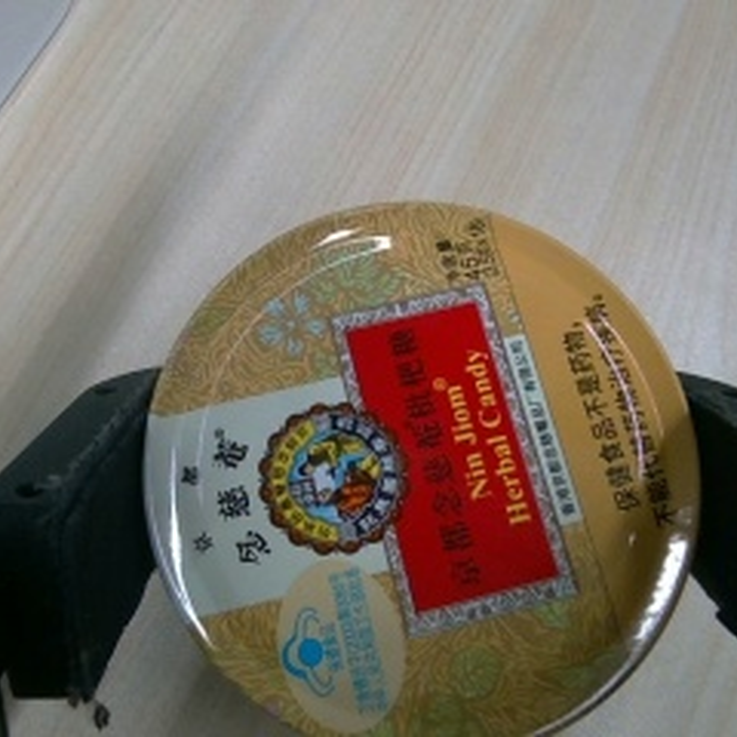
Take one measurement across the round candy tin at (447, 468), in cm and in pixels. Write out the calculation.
Actual span ≈ 6.6 cm
Edge pixels: (148, 468), (695, 468)
Span in the image = 695 - 148 = 547 px
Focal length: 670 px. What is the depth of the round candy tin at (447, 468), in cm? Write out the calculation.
Depth = focal length × actual span / span in the image = 670 × 6.6 / 547 = 8.1 cm
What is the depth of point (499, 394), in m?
0.081
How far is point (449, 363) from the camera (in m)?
0.082
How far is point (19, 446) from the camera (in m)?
0.124
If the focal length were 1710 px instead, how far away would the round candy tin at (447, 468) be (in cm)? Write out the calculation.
Depth = focal length × actual span / span in the image = 1710 × 6.6 / 547 = 20.6 cm
